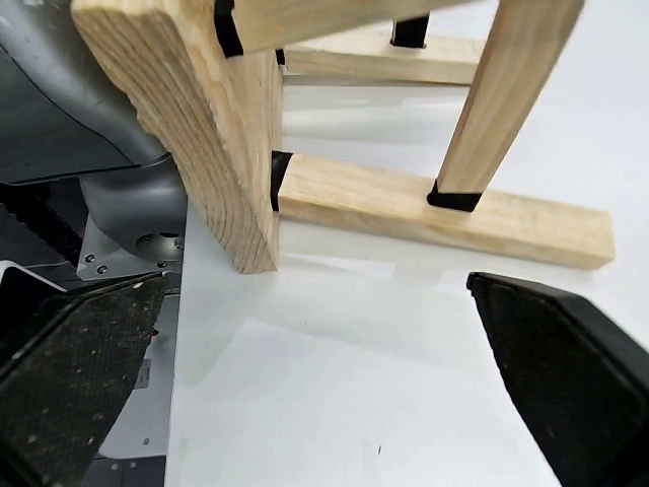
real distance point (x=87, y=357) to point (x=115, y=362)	0.8 centimeters.
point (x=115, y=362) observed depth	7.9 centimeters.
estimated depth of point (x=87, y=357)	7.2 centimeters.
